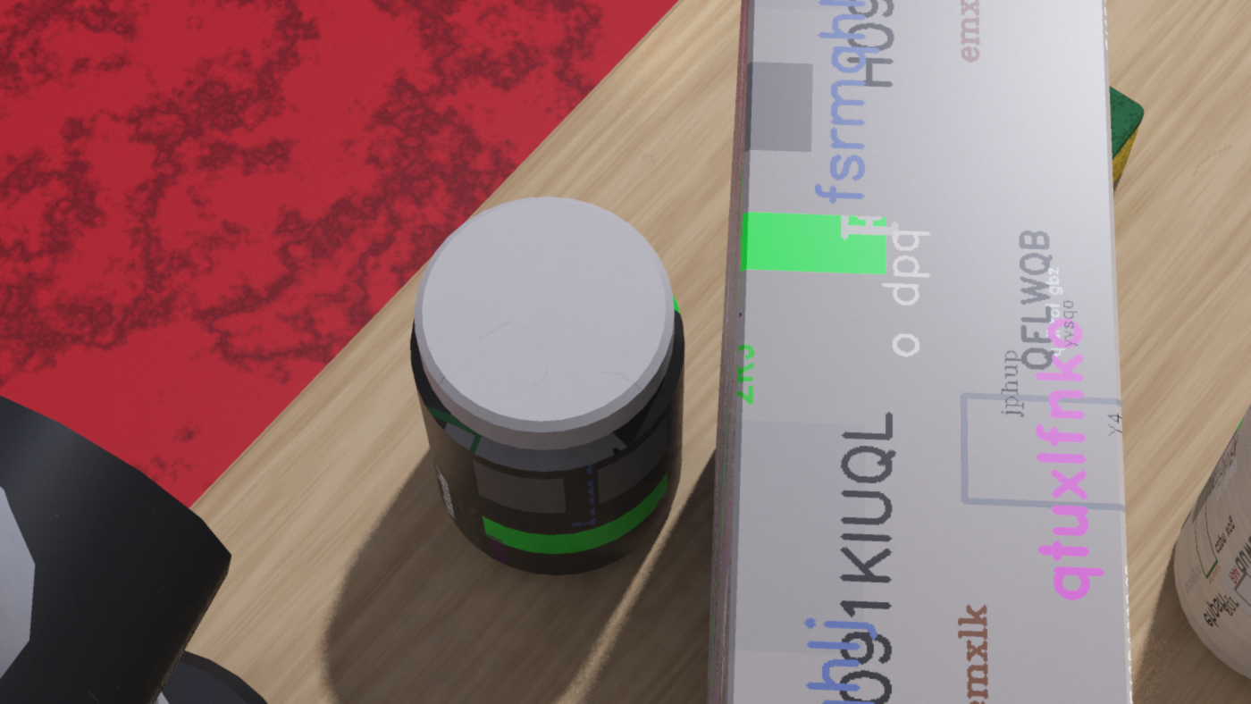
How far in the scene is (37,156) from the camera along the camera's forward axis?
1399mm

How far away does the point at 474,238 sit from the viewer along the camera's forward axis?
23.06 inches

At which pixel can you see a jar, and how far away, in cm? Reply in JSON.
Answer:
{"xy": [550, 383], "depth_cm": 57.0}

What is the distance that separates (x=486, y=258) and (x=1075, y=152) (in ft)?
0.831

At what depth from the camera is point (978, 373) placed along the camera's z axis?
0.336 meters

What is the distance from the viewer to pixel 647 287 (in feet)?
1.903

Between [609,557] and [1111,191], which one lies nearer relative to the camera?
[1111,191]

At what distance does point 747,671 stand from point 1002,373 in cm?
5.5

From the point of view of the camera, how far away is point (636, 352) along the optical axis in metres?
0.573

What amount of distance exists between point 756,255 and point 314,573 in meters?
0.340

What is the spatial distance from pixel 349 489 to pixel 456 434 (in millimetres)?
92

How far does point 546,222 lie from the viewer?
58.7 centimetres

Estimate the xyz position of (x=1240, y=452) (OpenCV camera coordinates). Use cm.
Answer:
(14.4, 2.3, 57.6)

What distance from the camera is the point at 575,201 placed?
591 mm

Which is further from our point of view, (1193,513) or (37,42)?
(37,42)

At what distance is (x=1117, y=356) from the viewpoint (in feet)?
1.106

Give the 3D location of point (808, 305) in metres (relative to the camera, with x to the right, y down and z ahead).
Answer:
(0.025, -0.006, 0.340)

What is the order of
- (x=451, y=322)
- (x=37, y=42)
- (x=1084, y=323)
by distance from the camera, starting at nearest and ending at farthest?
(x=1084, y=323) → (x=451, y=322) → (x=37, y=42)
